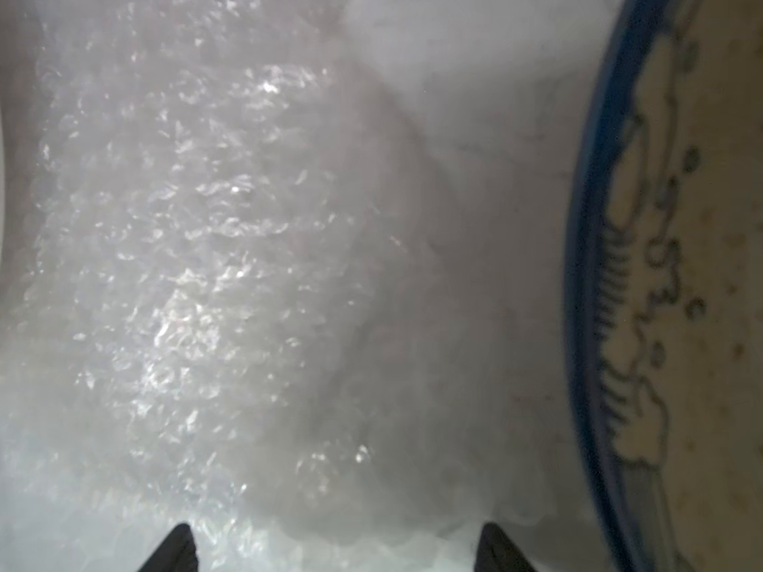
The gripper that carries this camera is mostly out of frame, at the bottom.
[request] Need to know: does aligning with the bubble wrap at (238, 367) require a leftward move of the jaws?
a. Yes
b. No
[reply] a
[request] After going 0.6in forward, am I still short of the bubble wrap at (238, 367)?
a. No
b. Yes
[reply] b
